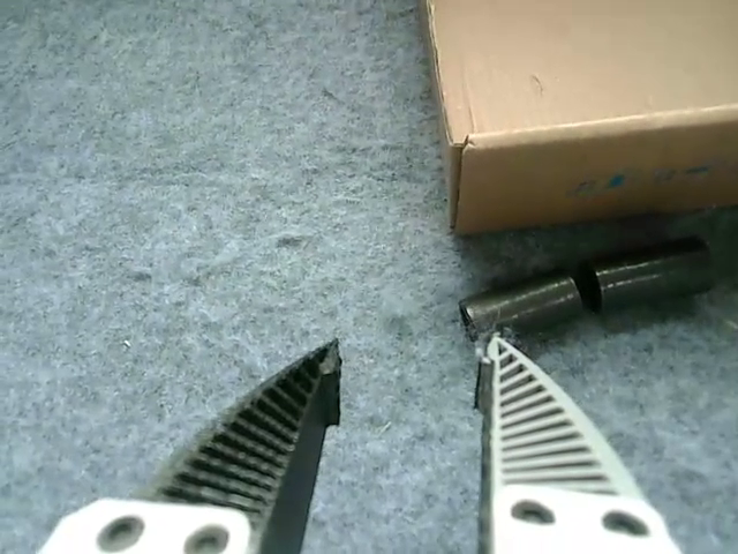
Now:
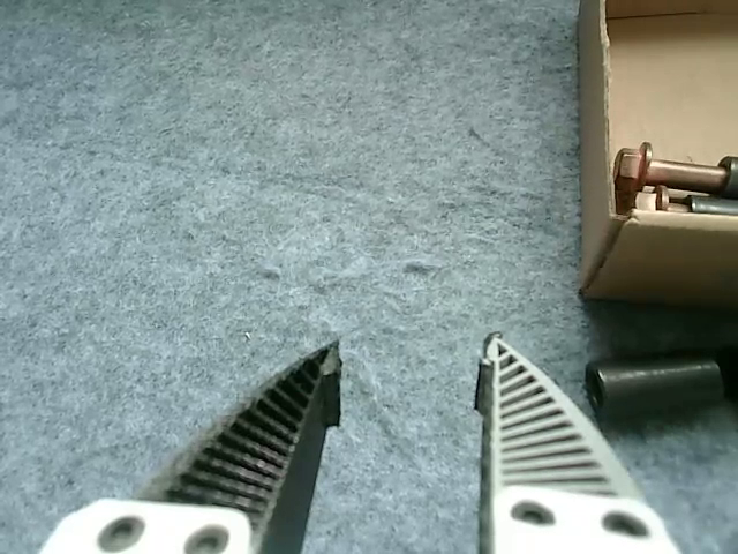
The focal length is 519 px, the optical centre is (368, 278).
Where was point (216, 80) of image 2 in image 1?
[54, 81]
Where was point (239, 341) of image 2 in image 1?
[119, 350]
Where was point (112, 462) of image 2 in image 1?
[9, 501]
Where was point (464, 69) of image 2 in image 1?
[310, 29]
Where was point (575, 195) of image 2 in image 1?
[433, 138]
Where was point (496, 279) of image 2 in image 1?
[367, 237]
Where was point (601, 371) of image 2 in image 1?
[469, 306]
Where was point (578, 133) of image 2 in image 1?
[428, 74]
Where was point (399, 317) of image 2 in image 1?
[277, 294]
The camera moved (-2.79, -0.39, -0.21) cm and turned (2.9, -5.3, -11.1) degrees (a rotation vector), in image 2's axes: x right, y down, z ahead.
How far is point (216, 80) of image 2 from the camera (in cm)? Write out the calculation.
Same point in image 1: (54, 81)
Lens distortion: small
Without the rotation = (54, 81) rotated by (-2.9, 5.3, 11.1) degrees = (159, 70)
Disparity in x = 159 - 216 = -57 px
Pixels from centre = 159 - 368 = -209 px
Depth = (focal length * move right - pixels from centre * move ahead) / disparity = (519 * (-2.79) - (-209) * (-0.21)) / (-57) = (-1448.01 - 43.89) / (-57) = -1491.9 / (-57) = 26.2 cm
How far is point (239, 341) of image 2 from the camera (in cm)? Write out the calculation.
Same point in image 1: (119, 350)
Lens distortion: small
Without the rotation = (119, 350) rotated by (-2.9, 5.3, 11.1) degrees = (163, 330)
Disparity in x = 163 - 239 = -76 px
Pixels from centre = 163 - 368 = -205 px
Depth = (focal length * move right - pixels from centre * move ahead) / disparity = (519 * (-2.79) - (-205) * (-0.21)) / (-76) = (-1448.01 - 43.05) / (-76) = -1491.06 / (-76) = 19.6 cm
